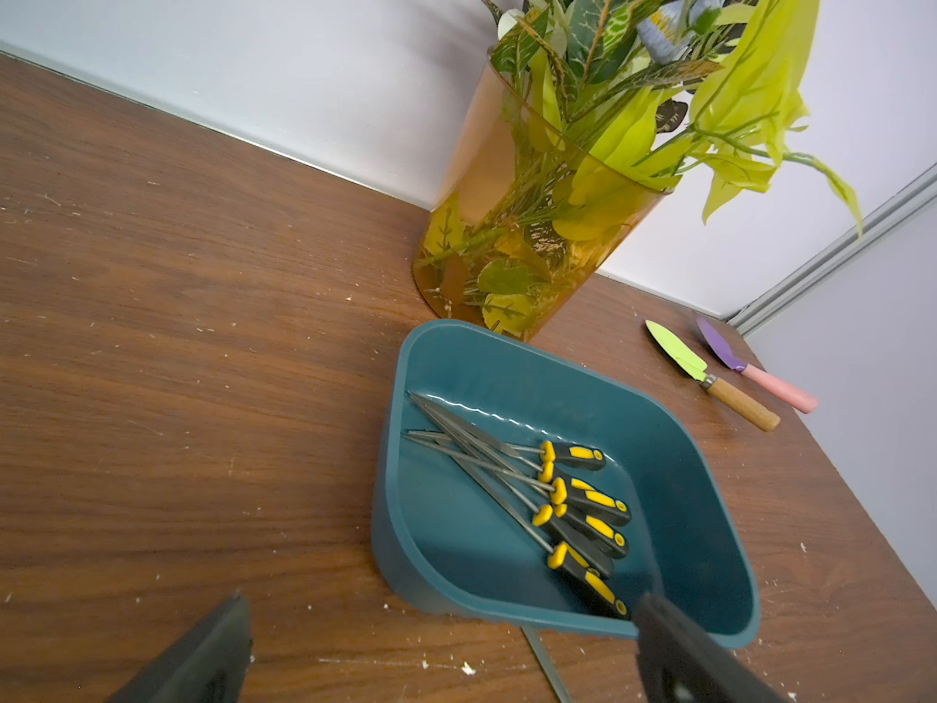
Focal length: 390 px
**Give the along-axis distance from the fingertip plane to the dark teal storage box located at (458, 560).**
10 cm

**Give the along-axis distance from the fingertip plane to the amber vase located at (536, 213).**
25 cm

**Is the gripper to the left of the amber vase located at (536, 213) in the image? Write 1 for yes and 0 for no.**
1

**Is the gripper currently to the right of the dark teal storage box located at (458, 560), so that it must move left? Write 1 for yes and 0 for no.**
0

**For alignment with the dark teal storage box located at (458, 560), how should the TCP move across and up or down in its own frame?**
right: 1 cm; down: 11 cm

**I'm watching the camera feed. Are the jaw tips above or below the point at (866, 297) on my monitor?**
below

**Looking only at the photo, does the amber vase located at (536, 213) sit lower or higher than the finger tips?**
higher

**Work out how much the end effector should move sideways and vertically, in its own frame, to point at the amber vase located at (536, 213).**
right: 7 cm; up: 6 cm

